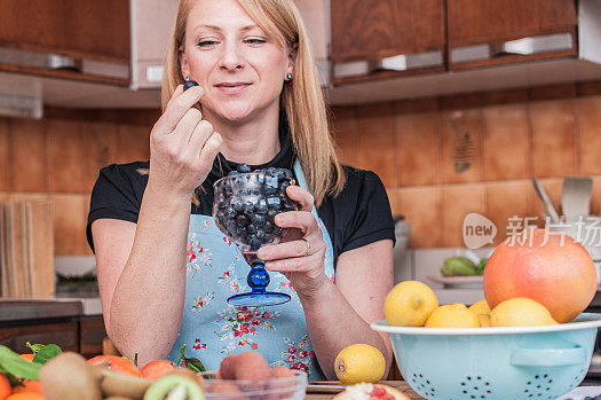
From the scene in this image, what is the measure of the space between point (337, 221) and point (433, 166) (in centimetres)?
170

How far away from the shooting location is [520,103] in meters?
3.30

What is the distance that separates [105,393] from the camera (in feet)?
2.53

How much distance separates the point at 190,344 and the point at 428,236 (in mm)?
1865

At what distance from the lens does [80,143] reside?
3543 mm

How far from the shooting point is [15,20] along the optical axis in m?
2.90

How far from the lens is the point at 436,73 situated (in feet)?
9.97

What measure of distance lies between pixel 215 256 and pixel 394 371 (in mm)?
1206

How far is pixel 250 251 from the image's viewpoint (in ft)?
4.26

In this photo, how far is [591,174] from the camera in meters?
3.17

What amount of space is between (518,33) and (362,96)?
0.67 m

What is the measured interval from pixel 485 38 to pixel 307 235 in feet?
6.05

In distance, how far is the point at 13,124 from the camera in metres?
3.35

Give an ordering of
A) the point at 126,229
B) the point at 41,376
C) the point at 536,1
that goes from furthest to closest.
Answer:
1. the point at 536,1
2. the point at 126,229
3. the point at 41,376

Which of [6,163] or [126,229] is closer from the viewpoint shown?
[126,229]

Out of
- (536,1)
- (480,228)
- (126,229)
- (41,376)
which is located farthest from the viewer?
(536,1)

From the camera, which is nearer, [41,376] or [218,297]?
[41,376]

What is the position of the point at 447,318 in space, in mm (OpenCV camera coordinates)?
(141, 114, 940)

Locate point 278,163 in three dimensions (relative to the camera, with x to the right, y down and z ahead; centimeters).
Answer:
(-4, -7, 179)

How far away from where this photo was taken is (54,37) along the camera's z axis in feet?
9.82

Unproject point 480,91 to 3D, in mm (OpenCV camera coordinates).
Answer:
(613, -371, 3365)

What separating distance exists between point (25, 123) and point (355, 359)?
2420 millimetres
